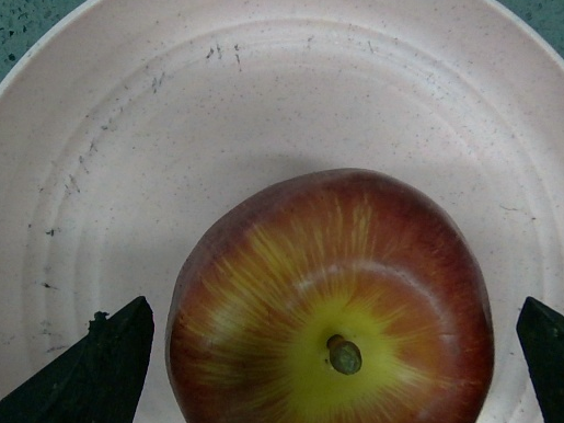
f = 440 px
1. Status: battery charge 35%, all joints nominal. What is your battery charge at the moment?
35%
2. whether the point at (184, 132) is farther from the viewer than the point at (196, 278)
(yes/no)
yes
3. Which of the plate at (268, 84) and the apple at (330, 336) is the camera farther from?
the plate
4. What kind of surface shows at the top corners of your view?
It is a dark green, speckled surface.
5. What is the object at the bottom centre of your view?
A red and yellow apple
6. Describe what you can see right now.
I'm looking down at a red and yellow apple on a pale, round plate with scuff marks and dark specks. The plate sits on a dark green surface. The dark tips of my gripper show at the lower left and right edges.
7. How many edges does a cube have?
Twelve edges
